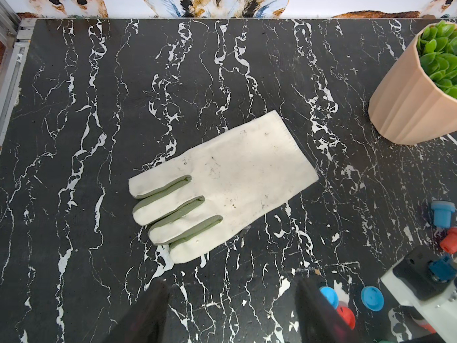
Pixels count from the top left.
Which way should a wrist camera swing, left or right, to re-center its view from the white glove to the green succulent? Right.
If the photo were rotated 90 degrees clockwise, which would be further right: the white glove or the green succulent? The green succulent.
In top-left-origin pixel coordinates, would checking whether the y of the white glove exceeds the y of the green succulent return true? Yes.
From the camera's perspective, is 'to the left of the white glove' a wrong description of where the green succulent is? Yes.
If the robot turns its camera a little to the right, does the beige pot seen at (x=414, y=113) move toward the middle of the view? Yes.
